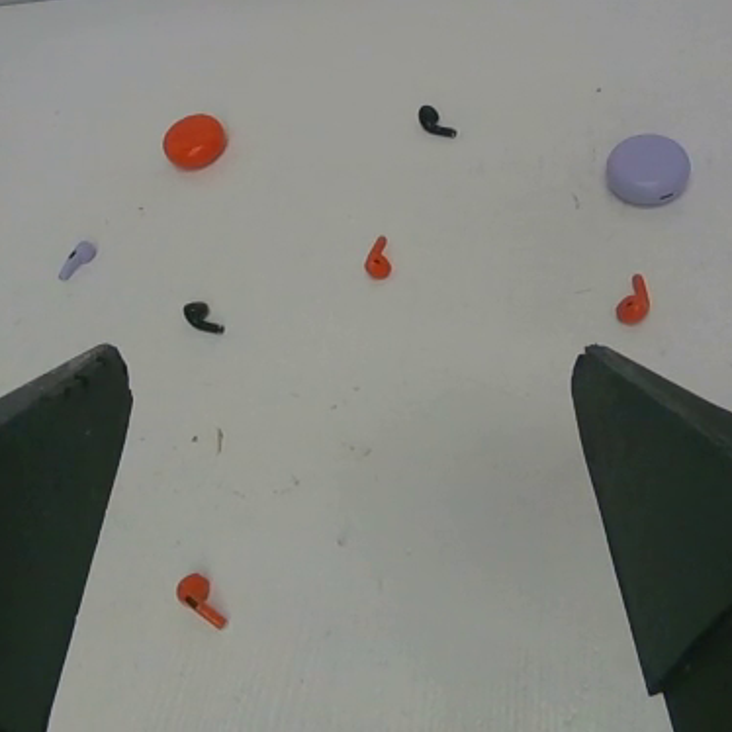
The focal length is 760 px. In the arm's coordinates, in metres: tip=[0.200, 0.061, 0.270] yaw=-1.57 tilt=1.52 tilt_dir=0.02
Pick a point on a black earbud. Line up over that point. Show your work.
Black earbud: at (427, 116)
Spot straight below the gripper: (492, 631)
Offset right in the picture ≈ -0.013 m
Offset up in the picture ≈ 0.342 m
Picture right, in the arm's axes = (cos(yaw), sin(yaw)) = (cos(-1.57), sin(-1.57)) = (0.001, -1.000)
Picture up, in the arm's axes = (-sin(yaw), cos(yaw)) = (1.000, 0.001)
Move = offset right * picture right + offset up * picture up = -0.013 * (0.001, -1.000) + 0.342 * (1.000, 0.001) = (0.342, 0.013) m
Goal = tip + move = (0.200, 0.061) + (0.342, 0.013) = (0.542, 0.074) m
Length of the move = sqrt(0.342^2 + 0.013^2) = 0.342 m
Lined up to begin with (within 0.02 m)? 0.342 >= 0.02, so no
